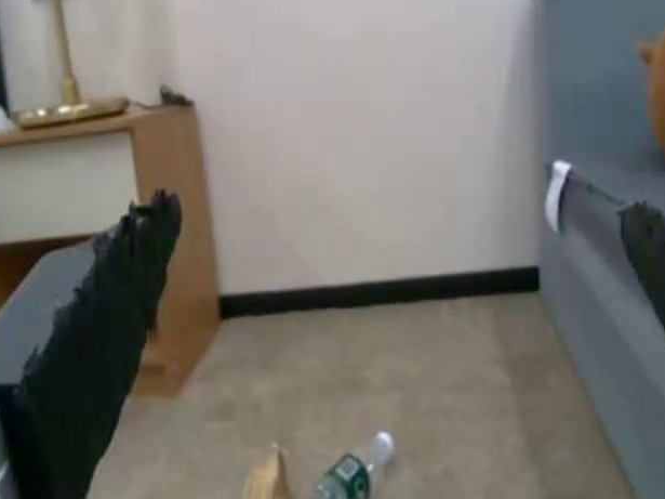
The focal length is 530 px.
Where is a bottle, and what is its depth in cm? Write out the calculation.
Location: (350, 484)
Edge pixels: (328, 470), (371, 492)
Size in the image = sqrt((371 - 328)**2 + (492 - 470)**2) = 48 px
Real size ~ 6.9 cm
Depth = focal length * real size / size in the image = 530 * 6.9 / 48 = 76.2 cm
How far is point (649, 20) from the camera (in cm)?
104.8
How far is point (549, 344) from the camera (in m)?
1.121
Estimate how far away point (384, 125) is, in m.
1.307
